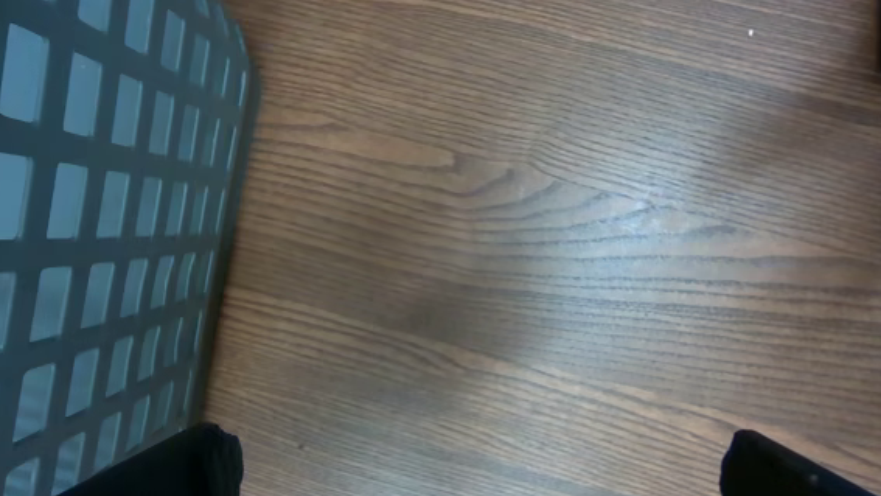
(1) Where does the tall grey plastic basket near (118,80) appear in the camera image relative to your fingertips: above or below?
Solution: In the camera image, the tall grey plastic basket near (118,80) is above the fingertips.
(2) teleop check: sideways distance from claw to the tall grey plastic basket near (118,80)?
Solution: Should be 136mm left.
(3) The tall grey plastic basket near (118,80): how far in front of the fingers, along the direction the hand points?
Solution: The tall grey plastic basket near (118,80) is 133mm ahead.
